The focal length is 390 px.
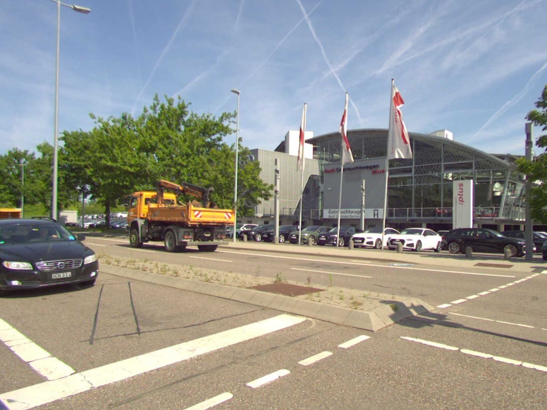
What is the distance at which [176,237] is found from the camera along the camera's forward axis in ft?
61.7

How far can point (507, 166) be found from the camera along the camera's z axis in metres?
32.1

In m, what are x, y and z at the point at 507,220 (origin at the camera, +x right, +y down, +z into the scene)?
(19.36, 1.25, 30.99)

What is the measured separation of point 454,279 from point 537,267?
5.46 meters

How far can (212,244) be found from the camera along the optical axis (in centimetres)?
1815

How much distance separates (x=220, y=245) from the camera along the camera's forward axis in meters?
18.4

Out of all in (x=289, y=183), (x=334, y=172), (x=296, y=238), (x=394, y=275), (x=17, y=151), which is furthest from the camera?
(x=17, y=151)

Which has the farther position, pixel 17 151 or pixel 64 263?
pixel 17 151

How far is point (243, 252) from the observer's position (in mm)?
21949

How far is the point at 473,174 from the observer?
34.1 m

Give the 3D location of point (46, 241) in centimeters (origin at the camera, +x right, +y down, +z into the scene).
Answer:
(-500, 79, 921)

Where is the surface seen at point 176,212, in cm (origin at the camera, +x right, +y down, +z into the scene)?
(-448, 33, 1890)

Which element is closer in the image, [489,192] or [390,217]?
[390,217]

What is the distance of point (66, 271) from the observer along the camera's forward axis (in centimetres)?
841

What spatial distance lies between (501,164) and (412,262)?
23.0m

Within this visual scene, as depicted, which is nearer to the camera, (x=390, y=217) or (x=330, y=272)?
(x=330, y=272)

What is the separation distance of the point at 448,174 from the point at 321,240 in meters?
17.8

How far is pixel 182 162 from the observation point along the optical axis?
32627 mm

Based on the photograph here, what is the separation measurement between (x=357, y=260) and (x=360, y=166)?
27.7 m

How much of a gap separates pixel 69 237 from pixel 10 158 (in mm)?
79495

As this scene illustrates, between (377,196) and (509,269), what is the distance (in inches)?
1138

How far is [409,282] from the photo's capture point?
955 centimetres

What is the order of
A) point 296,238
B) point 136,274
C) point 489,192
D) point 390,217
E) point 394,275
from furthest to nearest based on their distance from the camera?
point 489,192
point 390,217
point 296,238
point 394,275
point 136,274
